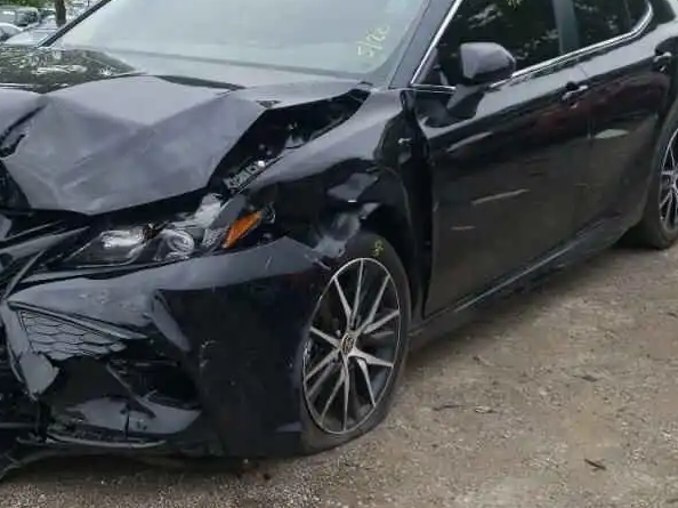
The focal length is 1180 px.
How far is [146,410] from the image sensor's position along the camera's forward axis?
3.24 metres

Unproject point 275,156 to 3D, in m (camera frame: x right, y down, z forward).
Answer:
(-0.19, -0.29, 3.52)

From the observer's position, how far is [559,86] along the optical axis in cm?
492

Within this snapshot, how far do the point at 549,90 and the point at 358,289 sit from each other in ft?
5.02

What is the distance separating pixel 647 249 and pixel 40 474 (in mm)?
3978

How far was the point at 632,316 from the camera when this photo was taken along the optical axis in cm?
550

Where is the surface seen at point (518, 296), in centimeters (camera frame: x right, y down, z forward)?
(80, 19, 536)

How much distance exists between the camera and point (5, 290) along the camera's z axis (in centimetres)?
322

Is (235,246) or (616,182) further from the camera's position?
(616,182)

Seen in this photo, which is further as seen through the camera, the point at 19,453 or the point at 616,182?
the point at 616,182

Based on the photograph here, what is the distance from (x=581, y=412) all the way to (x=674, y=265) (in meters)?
2.17

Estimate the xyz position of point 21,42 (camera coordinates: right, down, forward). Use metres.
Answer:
(-1.31, -0.87, 4.78)

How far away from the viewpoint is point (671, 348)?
5.13 meters

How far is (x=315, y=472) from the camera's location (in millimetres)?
3716

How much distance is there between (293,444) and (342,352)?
1.21ft

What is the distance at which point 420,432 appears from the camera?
13.5 feet

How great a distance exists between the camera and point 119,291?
317 cm

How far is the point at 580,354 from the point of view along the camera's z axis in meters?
4.99

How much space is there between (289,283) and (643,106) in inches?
113

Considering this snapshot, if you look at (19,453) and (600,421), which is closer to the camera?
(19,453)

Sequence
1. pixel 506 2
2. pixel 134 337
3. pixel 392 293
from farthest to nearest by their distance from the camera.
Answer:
pixel 506 2 → pixel 392 293 → pixel 134 337

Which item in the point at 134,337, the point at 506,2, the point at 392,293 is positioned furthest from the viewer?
the point at 506,2

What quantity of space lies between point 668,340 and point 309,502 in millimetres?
2289
